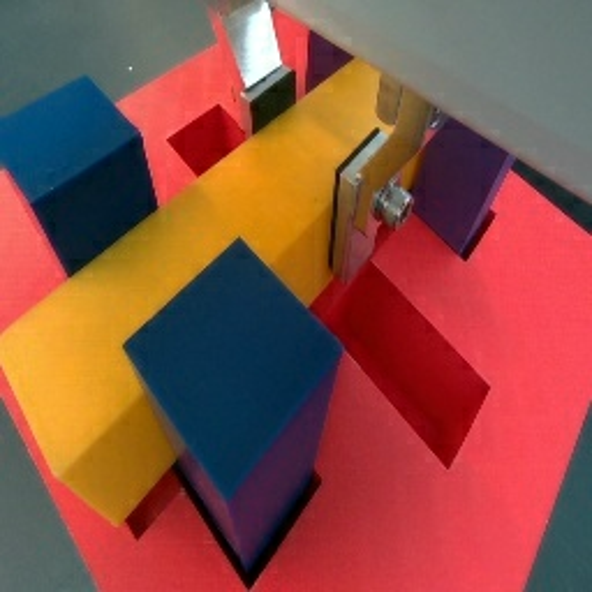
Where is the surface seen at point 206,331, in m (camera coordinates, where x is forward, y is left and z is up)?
(0.071, 0.016, -0.005)

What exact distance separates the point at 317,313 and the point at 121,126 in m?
0.095

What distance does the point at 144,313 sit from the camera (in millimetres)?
94

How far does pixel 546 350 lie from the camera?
0.151 metres

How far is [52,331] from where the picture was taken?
9.1 centimetres

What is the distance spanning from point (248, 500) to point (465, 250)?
149 mm

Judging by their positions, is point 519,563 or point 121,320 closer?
point 121,320

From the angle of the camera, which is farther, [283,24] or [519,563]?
[283,24]

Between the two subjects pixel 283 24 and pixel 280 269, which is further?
pixel 283 24

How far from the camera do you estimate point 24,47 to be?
0.273 metres

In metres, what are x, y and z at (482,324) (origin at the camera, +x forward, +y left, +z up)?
(0.153, -0.082, -0.009)

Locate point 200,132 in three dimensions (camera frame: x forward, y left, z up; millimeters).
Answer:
(192, 48, 65)

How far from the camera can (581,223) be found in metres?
0.240

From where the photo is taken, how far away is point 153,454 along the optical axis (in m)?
0.100

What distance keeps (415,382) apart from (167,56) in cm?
26.3

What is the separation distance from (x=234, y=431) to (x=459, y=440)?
0.359 ft

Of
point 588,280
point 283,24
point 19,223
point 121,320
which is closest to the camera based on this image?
point 121,320

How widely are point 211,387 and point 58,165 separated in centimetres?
6.1

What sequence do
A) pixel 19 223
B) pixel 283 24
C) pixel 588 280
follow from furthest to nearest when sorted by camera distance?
pixel 283 24 > pixel 588 280 > pixel 19 223

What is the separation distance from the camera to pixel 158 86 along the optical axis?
0.191 meters

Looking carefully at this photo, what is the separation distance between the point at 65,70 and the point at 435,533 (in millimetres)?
322

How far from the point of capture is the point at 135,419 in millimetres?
87

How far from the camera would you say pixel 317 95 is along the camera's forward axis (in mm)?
141
